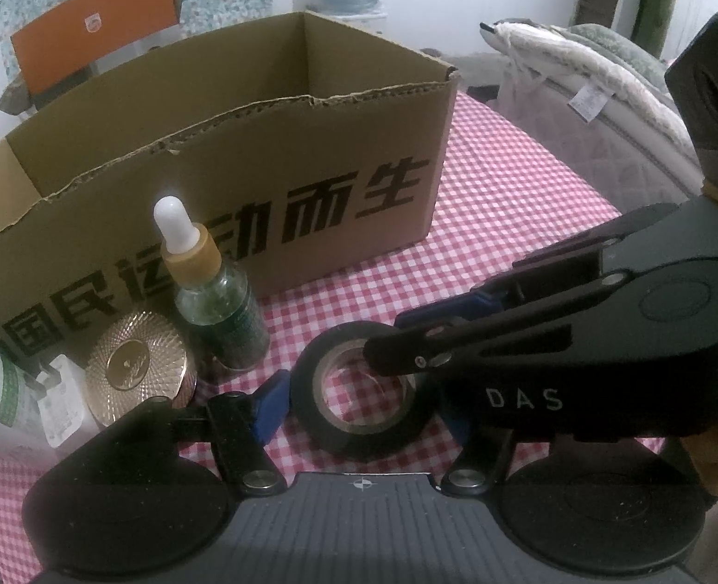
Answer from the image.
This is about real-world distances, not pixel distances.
What's the distance between the spot at (431, 94) and the spot at (224, 327)? Answer in a sentence.
Answer:
Between the spot at (431, 94) and the spot at (224, 327), the distance is 5.0 inches.
farther from camera: the spot at (431, 94) or the spot at (371, 170)? Answer in a sentence.
Answer:
Of the two, the spot at (431, 94) and the spot at (371, 170), the farther is the spot at (371, 170).
What is the depth separation between the spot at (157, 362) and the spot at (403, 401), the farther of the two? Answer in a sentence.
Answer:
Compared with the spot at (157, 362), the spot at (403, 401) is farther from the lens by 0.9 inches.
How far away from the viewer does the spot at (224, 327) sit? Answer in a sentence.
Answer:
The spot at (224, 327) appears at a camera distance of 5.2 inches.
Along the viewing direction, how far away is the spot at (129, 237)? Answer in a sentence.
Answer:
The spot at (129, 237) sits 4.5 inches from the camera.
Depth to the spot at (149, 365), please. Answer in a sentence.
Answer:
The camera is separated from the spot at (149, 365) by 4.8 inches.
